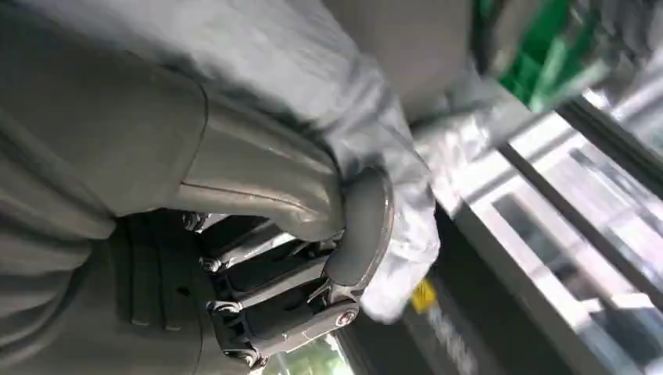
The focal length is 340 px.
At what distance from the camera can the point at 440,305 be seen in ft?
1.037

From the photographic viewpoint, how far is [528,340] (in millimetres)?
286

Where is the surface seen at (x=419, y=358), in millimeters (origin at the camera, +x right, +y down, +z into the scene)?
(79, 153, 307)

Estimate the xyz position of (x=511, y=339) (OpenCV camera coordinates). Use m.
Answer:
(0.154, 0.129, 0.290)

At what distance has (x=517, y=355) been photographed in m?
0.285

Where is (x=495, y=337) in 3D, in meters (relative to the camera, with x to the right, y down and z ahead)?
(0.142, 0.129, 0.294)

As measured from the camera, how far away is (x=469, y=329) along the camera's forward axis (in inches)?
11.90

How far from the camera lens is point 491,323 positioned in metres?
0.299

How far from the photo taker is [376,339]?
0.324 meters

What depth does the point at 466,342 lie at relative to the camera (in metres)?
0.300

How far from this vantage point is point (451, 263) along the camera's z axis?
32.6 centimetres

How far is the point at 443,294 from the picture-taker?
12.55 inches
